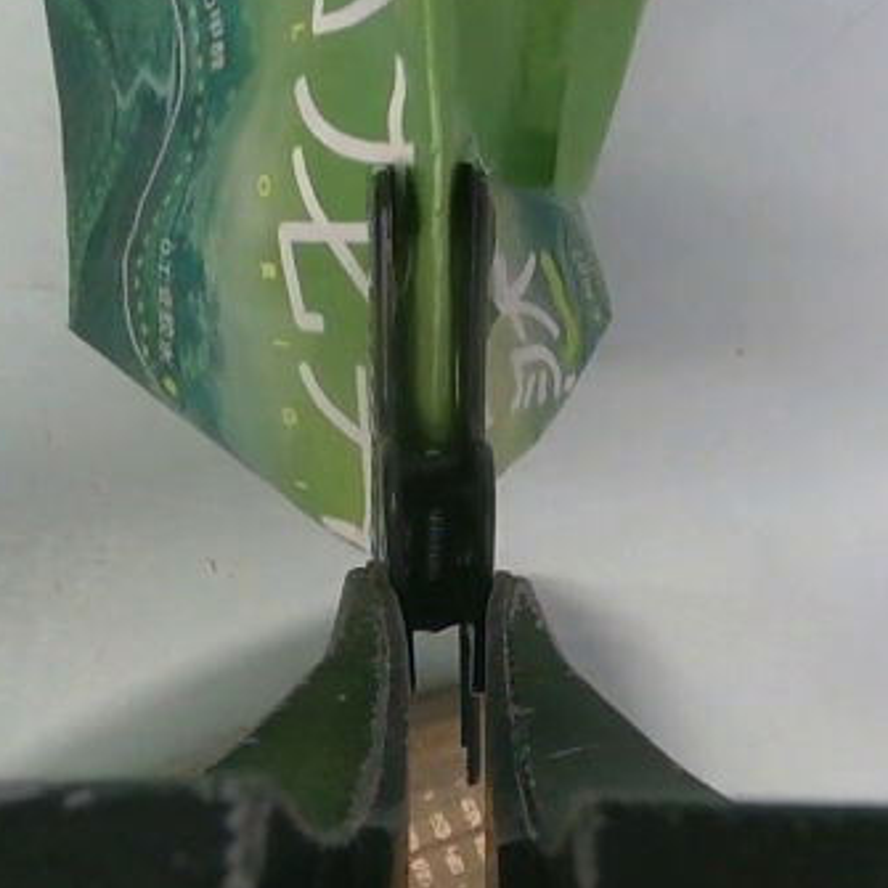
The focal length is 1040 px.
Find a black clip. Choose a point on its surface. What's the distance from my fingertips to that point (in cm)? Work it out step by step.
Where the fingertips would meet: at (454, 596), depth ≈ 14.9 cm
Black clip: at (436, 478), depth ≈ 14.3 cm
Ahead = object depth - fingertip depth = 14.3 - 14.9 = -0.6 cm
Right of the fingertips ≈ -0.2 cm
Down from the fingertips ≈ -1.7 cm
Total distance = sqrt(ahead^2 + right^2 + down^2) = sqrt((-0.6)^2 + (-0.2)^2 + (-1.7)^2) = 1.8 cm
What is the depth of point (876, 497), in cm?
42.5
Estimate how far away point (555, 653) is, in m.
0.111
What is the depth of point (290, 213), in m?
0.182
